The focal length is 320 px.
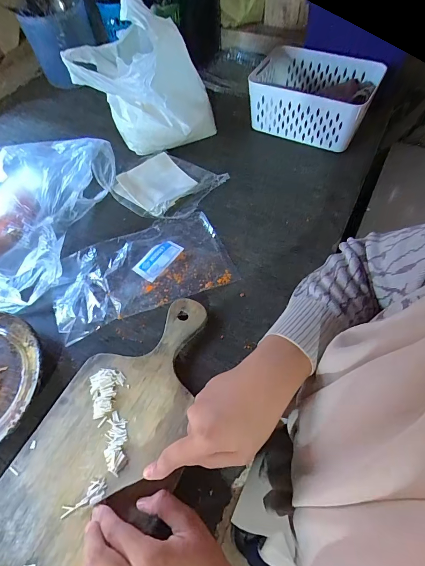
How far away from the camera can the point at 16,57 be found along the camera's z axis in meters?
0.749

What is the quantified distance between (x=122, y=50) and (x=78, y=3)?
0.839ft

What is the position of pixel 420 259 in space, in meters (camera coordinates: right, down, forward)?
(0.191, -0.021, 0.292)

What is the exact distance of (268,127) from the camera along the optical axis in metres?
0.623

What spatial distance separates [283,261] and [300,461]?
0.851 feet

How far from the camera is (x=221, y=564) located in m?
0.261

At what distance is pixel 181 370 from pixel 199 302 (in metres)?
0.095

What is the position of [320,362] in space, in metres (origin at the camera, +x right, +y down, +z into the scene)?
(0.101, 0.074, 0.299)

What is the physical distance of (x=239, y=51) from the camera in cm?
78.2

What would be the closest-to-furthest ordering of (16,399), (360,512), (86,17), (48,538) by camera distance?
(360,512) → (48,538) → (16,399) → (86,17)

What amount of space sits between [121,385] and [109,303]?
11.1cm

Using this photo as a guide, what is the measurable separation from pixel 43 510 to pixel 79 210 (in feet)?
1.290

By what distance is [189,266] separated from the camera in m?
0.460

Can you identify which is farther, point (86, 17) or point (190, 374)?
point (86, 17)

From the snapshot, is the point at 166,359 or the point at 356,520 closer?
the point at 356,520

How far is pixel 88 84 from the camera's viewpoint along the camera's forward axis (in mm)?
539

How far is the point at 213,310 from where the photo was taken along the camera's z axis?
421 millimetres

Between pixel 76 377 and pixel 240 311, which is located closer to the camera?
pixel 76 377

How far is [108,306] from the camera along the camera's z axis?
1.373 feet

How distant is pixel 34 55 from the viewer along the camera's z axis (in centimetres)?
73.7

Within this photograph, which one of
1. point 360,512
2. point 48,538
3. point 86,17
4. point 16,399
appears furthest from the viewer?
point 86,17

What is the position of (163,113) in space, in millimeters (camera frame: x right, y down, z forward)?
(-86, -297, 559)

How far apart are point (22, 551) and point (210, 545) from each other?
17.3 centimetres
